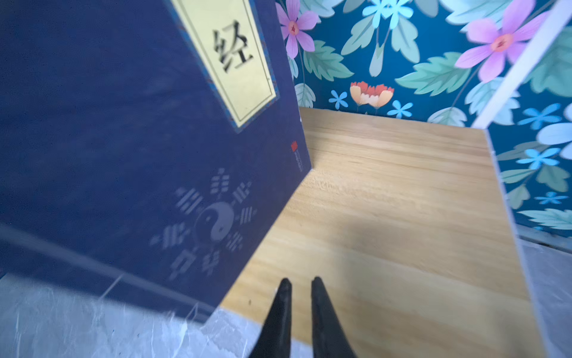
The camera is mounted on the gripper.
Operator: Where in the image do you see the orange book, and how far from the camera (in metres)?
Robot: This photo doesn't show any orange book.
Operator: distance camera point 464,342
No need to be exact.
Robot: 0.11 m
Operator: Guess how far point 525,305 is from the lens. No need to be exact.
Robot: 0.12 m
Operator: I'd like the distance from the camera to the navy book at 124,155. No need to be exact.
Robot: 0.07 m
